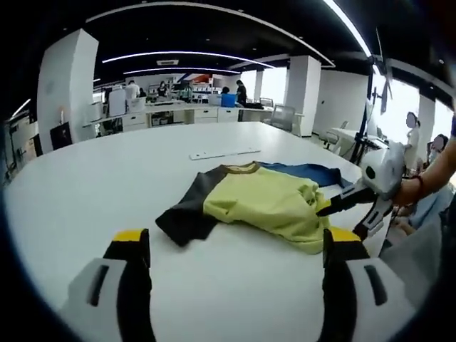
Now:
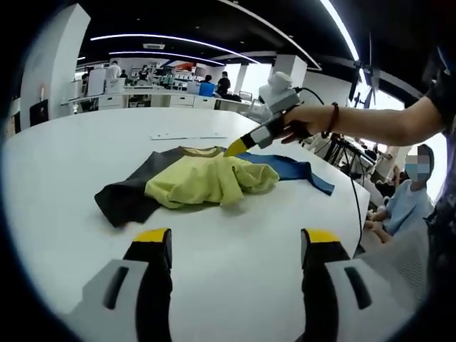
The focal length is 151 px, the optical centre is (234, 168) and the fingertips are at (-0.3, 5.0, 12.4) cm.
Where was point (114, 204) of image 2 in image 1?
[176, 226]
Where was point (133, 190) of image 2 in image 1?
[192, 211]
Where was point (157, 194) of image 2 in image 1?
[216, 213]
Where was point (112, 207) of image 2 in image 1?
[175, 229]
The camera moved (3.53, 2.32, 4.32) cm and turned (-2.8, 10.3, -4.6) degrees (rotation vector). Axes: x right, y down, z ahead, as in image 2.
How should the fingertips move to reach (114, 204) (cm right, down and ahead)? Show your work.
In image 1: (176, 226)
Lens distortion: too large to triangulate
Estimated depth: about 16.6 cm
Right of the camera: about -17.9 cm
Down from the camera: about 5.4 cm
Offset = (right, down, depth) - fingertips = (-17.9, 5.4, 16.6) - (-0.3, 5.0, 12.4) = (-17.6, 0.4, 4.2) cm
Between the fingers? no
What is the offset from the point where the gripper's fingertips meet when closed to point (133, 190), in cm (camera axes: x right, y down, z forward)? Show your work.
In image 1: (192, 211)
Lens distortion: too large to triangulate
Estimated depth: about 20.1 cm
Right of the camera: about -16.3 cm
Down from the camera: about 3.6 cm
Offset = (right, down, depth) - fingertips = (-16.3, 3.6, 20.1) - (-0.3, 5.0, 12.4) = (-16.0, -1.4, 7.7) cm
Between the fingers? no
